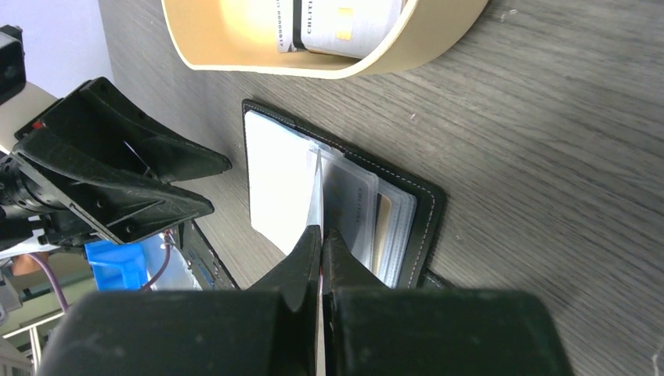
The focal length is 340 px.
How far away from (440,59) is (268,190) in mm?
146

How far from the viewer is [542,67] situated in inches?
3.95

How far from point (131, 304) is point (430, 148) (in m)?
0.125

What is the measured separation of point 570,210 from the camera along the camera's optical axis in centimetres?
10.4

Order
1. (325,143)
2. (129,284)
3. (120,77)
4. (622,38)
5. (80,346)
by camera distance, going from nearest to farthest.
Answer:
(80,346) < (622,38) < (325,143) < (120,77) < (129,284)

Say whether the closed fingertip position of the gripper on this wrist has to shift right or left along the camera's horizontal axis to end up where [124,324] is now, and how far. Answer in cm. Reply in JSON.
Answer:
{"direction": "left", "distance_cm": 1.6}

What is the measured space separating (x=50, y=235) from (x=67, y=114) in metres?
0.278

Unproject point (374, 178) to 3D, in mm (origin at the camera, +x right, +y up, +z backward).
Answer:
(21, 6, -153)

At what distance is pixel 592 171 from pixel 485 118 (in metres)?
0.036

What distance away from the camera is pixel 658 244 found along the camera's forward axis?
0.091m

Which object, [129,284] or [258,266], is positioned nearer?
[258,266]

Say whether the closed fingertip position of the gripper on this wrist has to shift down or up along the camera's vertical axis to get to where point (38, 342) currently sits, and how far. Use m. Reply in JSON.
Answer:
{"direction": "down", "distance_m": 1.602}

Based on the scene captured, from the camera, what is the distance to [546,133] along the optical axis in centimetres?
10.4

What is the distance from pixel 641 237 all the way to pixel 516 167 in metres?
0.038

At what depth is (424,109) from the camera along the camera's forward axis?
5.31 inches

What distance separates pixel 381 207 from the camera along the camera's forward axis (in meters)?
0.151

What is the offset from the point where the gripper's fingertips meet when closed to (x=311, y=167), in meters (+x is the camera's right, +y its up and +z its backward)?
(-0.006, 0.032, -0.038)

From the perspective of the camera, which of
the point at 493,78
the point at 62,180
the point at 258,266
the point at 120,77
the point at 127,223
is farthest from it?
the point at 120,77

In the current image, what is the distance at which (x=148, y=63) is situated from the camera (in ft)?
1.359

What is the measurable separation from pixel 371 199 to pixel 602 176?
0.083 meters

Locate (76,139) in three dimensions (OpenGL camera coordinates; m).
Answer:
(-0.181, 0.038, -0.242)

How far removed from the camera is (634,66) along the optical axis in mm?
85

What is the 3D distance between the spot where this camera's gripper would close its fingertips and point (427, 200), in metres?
0.047

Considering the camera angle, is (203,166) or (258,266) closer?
(203,166)

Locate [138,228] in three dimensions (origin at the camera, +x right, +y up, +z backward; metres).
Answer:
(-0.154, -0.029, -0.274)

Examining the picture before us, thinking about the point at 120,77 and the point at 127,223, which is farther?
the point at 120,77

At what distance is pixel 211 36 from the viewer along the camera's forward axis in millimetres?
212
